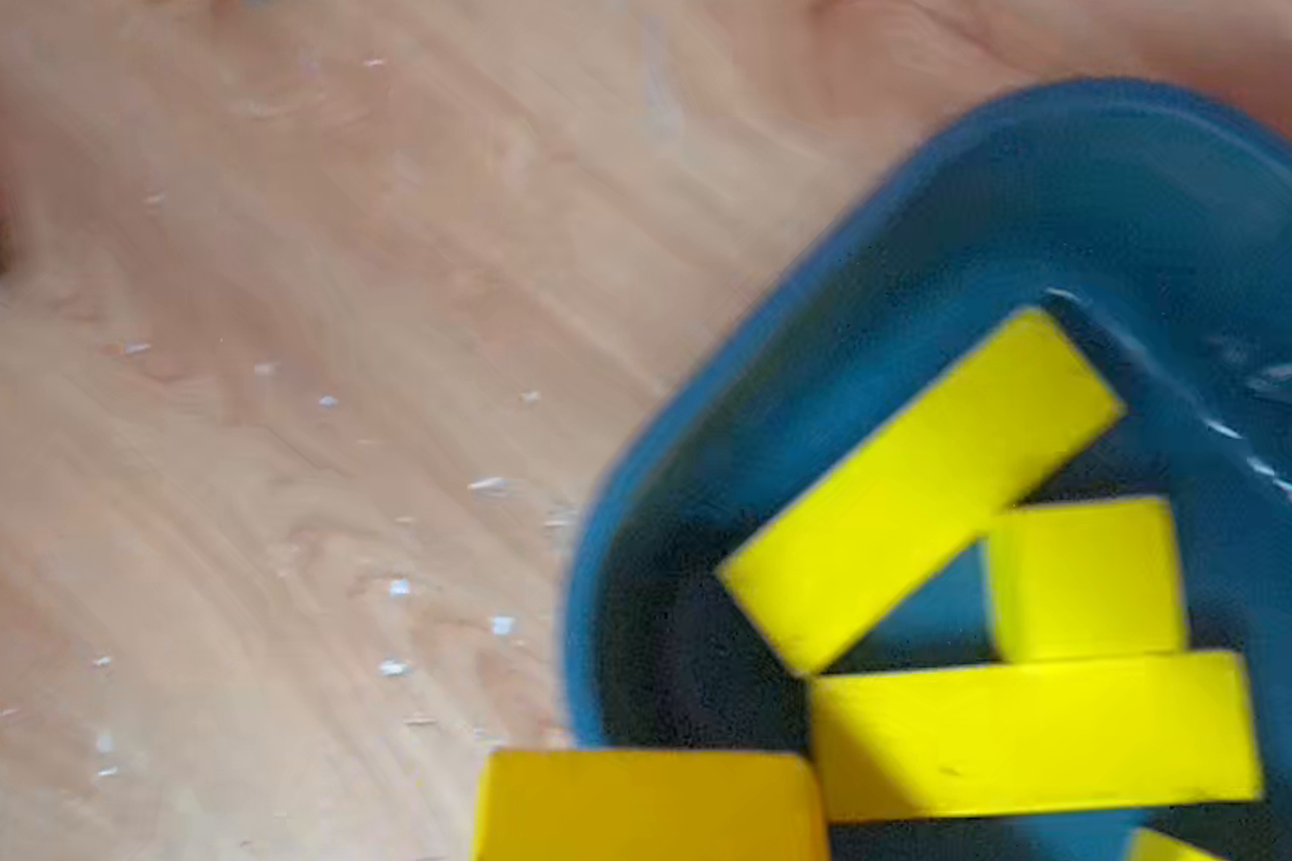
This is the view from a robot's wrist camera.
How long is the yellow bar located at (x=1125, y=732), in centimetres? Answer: Probably 8.9 centimetres.
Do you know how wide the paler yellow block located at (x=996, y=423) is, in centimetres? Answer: Around 3.1 centimetres across.
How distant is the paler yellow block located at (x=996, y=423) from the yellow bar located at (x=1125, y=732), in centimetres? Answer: That's roughly 6.7 centimetres.
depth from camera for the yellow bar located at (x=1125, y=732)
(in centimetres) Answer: The camera is 22.5 centimetres from the yellow bar located at (x=1125, y=732).
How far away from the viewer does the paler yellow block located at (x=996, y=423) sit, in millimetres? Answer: 238 millimetres from the camera.
